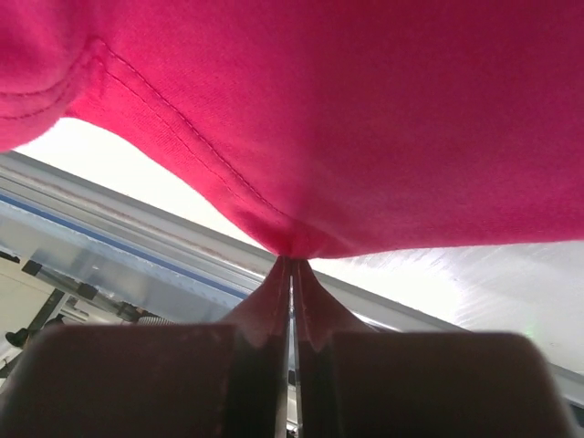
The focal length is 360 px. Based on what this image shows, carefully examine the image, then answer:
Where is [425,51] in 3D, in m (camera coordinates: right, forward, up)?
(0.023, 0.062, 0.030)

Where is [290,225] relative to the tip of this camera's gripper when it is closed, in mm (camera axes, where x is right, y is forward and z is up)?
(0, -20, 17)

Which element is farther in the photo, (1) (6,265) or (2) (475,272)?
(1) (6,265)

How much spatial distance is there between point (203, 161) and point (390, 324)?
121 millimetres

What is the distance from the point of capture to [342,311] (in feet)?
0.28

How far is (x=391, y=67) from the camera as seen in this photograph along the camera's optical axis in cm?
6.6

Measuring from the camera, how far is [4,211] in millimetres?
309

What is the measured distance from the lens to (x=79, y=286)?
0.74 m

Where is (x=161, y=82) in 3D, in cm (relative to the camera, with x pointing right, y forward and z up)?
(-3.4, 9.0, 3.6)

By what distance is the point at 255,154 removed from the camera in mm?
104

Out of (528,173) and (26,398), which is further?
(528,173)

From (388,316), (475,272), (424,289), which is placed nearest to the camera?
(475,272)

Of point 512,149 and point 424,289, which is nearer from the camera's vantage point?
point 512,149

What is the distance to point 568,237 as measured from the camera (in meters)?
0.08

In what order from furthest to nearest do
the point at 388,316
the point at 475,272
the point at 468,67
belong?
the point at 388,316 > the point at 475,272 > the point at 468,67

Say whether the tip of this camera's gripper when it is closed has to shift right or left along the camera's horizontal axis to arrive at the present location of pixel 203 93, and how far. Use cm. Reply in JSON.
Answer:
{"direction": "left", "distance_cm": 2.2}

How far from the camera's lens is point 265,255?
18.7cm

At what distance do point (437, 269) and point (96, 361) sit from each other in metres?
0.12

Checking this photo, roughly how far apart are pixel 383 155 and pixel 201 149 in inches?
2.16

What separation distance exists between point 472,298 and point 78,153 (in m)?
0.17

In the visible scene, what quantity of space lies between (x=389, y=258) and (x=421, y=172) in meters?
0.06

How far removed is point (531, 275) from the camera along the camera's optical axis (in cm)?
10.7

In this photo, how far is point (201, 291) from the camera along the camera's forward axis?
0.29m

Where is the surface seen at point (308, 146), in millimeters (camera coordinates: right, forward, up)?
(4, 93, 20)

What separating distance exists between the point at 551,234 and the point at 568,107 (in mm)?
36

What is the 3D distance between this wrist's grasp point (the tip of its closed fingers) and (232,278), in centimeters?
8.8

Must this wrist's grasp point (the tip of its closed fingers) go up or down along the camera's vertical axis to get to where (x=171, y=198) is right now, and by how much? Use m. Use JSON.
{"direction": "up", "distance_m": 0.029}
